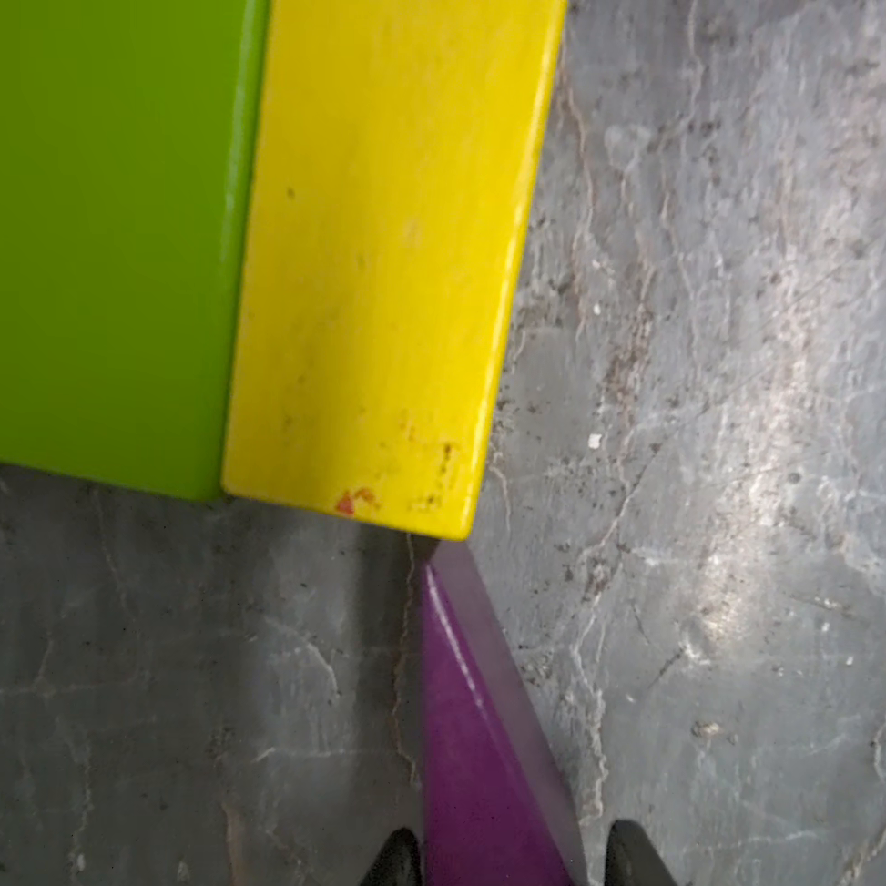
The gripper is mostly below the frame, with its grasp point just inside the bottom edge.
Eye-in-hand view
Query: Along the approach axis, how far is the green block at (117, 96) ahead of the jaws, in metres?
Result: 0.010m
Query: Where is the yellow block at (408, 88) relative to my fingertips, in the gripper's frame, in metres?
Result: left 0.011m; up 0.097m; forward 0.011m
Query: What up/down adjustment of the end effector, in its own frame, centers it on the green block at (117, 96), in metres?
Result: up 0.096m
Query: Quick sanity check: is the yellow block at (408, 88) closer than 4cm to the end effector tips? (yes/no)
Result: no
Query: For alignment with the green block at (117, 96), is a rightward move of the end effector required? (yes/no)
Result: no
